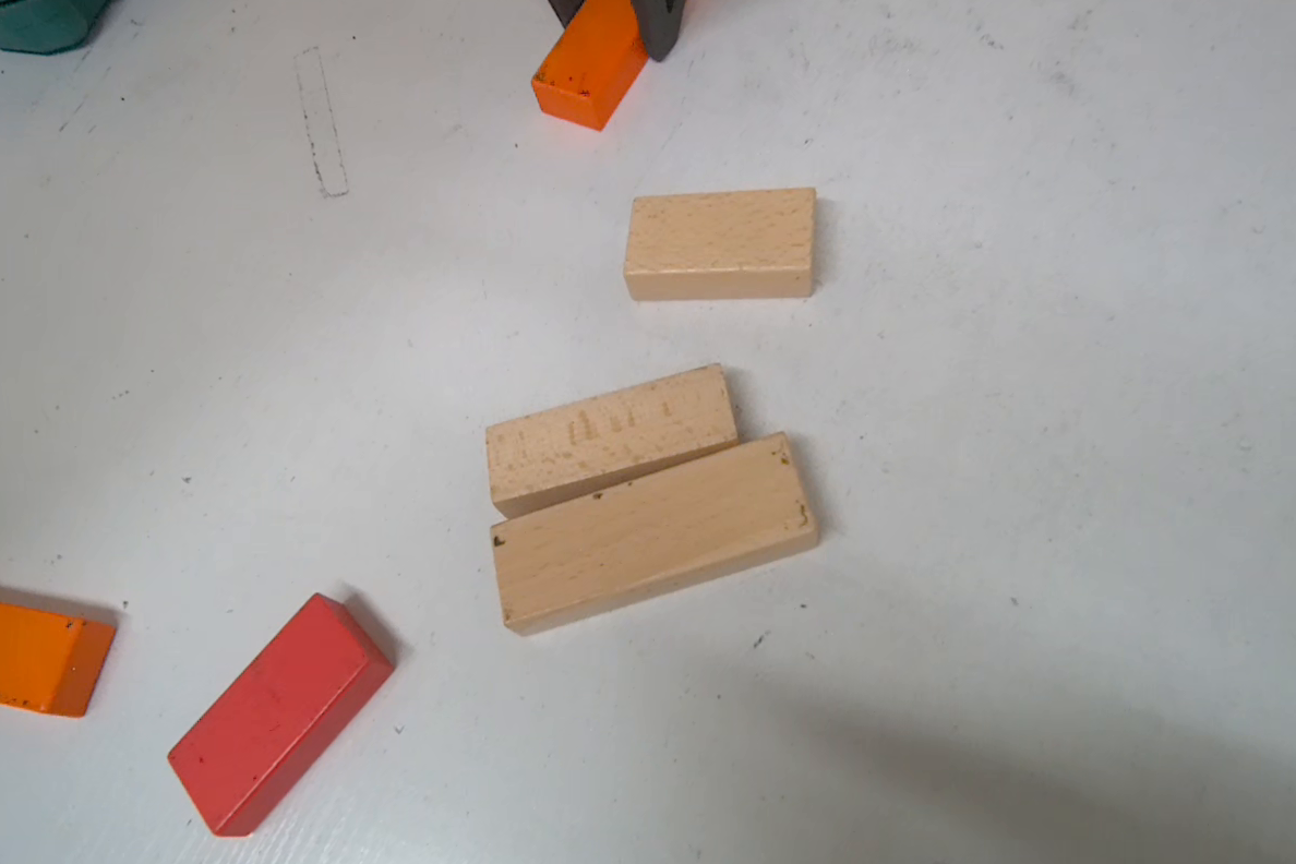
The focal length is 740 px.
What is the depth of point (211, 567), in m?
0.254
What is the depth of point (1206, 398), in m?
0.201
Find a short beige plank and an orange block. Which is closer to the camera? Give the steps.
Short beige plank: pixel (705, 519), depth ~ 20.6 cm
Orange block: pixel (14, 656), depth ~ 24.2 cm
Depths: 20.6 < 24.2
Closer to the camera: short beige plank
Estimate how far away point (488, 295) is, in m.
0.270
